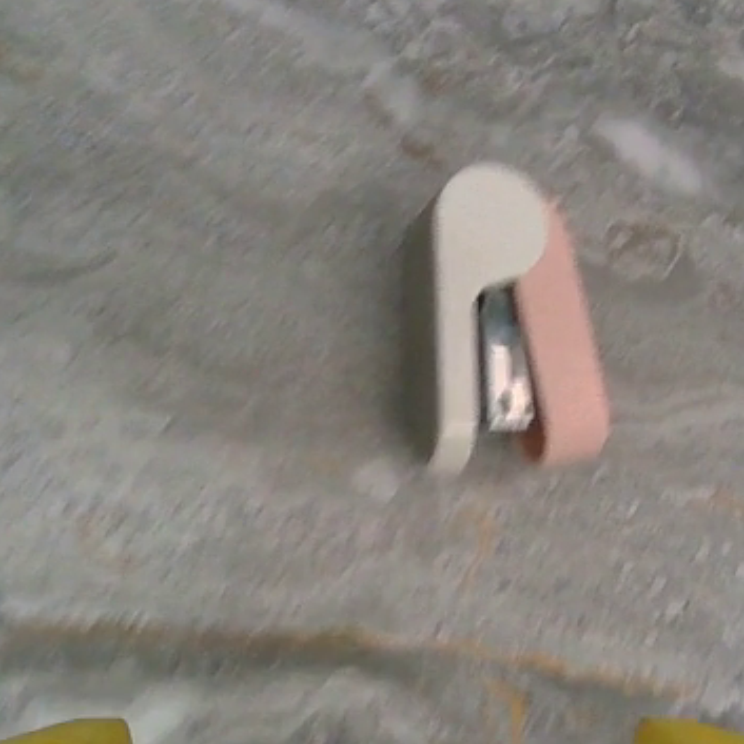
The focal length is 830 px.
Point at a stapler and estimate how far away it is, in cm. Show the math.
Location: (502, 357)
Endpoints: (467, 167), (512, 433)
Apparent size = √((512 - 467)² + (433 - 167)²) = 270 px
True size ≈ 5.8 cm
Distance = focal length · true size / apparent size = 830 · 5.8 / 270 = 17.8 cm
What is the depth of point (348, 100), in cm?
20.2
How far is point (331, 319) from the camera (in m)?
0.196
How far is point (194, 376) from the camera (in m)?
0.188
